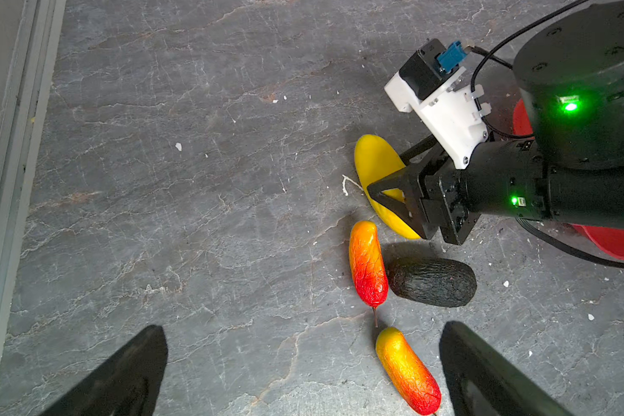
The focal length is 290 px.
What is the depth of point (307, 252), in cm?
32.6
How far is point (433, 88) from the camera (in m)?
0.219
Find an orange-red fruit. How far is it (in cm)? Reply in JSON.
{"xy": [417, 386], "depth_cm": 27.6}
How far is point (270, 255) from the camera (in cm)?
32.0
